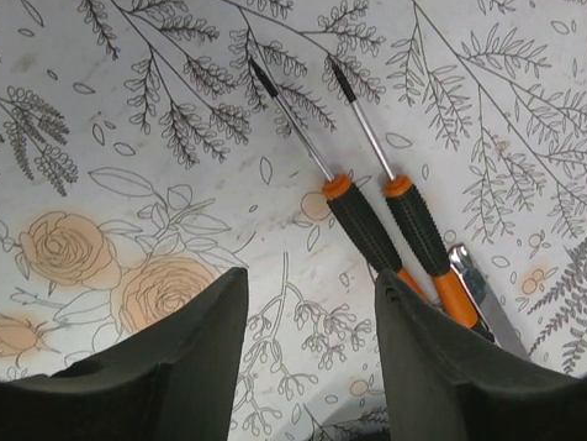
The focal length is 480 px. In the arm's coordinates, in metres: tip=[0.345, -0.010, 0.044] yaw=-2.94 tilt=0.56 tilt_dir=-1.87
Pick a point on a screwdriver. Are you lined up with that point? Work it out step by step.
Screwdriver: pixel (407, 204)
Spot straight below the gripper: (284, 237)
Offset right in the picture ≈ 0.044 m
Offset up in the picture ≈ 0.012 m
Picture right, in the arm's axes = (cos(yaw), sin(yaw)) = (cos(-2.94), sin(-2.94)) = (-0.980, -0.200)
Picture up, in the arm's axes = (-sin(yaw), cos(yaw)) = (0.200, -0.980)
Move = offset right × picture right + offset up × picture up = 0.044 × (-0.980, -0.200) + 0.012 × (0.200, -0.980) = (-0.041, -0.021) m
Target = tip + move = (0.345, -0.010) + (-0.041, -0.021) = (0.304, -0.031) m
Length of the move = √((-0.041)² + (-0.021)²) = 0.046 m
Lined up (within 0.02 m)? 0.046 ≥ 0.02, so no
